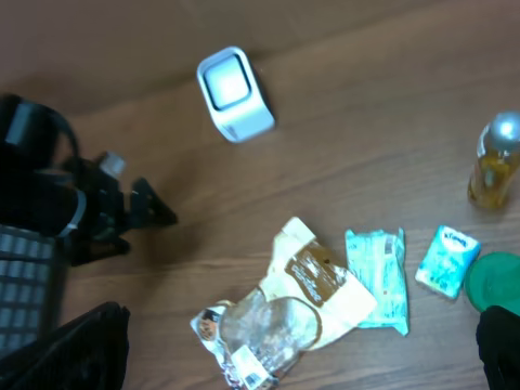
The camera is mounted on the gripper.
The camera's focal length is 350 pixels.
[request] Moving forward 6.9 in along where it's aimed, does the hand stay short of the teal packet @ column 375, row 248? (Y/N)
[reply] Y
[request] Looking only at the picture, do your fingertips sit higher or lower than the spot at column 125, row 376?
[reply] Higher
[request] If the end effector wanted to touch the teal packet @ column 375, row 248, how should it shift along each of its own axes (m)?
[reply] Right: 0.080 m, down: 0.180 m, forward: 0.310 m
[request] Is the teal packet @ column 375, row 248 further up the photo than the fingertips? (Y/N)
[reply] Y
